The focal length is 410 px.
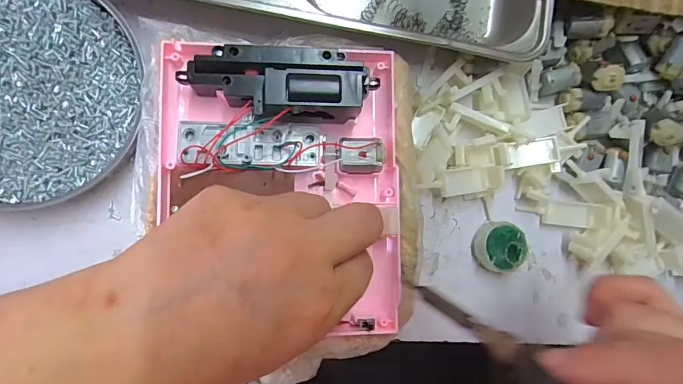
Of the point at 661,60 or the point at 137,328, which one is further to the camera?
the point at 661,60

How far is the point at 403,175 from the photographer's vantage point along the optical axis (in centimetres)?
23.7

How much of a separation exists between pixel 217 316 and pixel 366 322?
0.104 meters

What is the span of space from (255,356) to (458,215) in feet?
0.599

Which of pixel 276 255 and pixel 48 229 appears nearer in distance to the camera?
pixel 276 255

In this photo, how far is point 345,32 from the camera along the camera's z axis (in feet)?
0.929

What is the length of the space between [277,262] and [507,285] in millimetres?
199

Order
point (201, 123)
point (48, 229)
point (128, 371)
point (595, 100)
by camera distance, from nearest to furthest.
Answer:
point (128, 371)
point (201, 123)
point (48, 229)
point (595, 100)

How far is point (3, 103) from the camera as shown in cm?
23.8

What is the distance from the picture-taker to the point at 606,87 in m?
0.274

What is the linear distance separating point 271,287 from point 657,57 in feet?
1.023

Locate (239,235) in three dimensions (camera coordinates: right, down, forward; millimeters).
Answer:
(-38, 16, 153)

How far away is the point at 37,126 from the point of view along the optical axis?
0.242m

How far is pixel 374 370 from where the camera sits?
0.414 metres

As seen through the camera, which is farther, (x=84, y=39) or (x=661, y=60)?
(x=661, y=60)

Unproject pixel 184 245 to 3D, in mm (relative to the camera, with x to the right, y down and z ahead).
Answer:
(-60, 20, 156)

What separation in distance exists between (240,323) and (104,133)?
16.5 centimetres

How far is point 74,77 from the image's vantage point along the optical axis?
9.63 inches

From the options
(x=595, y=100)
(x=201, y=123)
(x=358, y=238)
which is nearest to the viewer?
(x=358, y=238)

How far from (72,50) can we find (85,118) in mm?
40

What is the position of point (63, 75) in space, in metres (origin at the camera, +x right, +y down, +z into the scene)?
(-0.167, -0.070, 0.245)

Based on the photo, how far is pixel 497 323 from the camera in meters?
0.278

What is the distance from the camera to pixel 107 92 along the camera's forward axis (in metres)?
0.243
